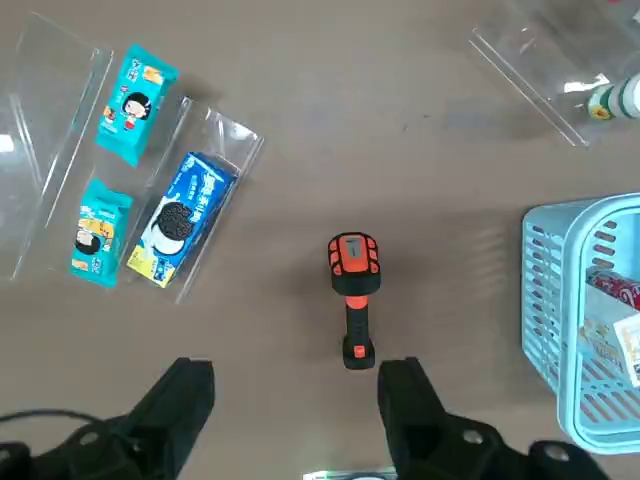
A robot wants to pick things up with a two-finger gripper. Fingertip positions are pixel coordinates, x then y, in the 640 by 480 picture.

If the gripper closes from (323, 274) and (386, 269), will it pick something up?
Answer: Yes

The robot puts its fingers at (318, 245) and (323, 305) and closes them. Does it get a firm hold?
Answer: No

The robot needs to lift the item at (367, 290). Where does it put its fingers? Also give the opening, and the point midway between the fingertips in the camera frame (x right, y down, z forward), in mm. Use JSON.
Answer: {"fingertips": [[325, 271], [383, 267]], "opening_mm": 82, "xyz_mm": [45, 36, 546]}

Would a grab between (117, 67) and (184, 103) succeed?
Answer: Yes

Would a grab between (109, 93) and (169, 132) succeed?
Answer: Yes

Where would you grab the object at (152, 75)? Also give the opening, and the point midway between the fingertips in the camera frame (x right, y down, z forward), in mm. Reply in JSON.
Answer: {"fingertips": [[112, 85], [168, 133]], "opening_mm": 83, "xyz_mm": [-218, -160, 458]}

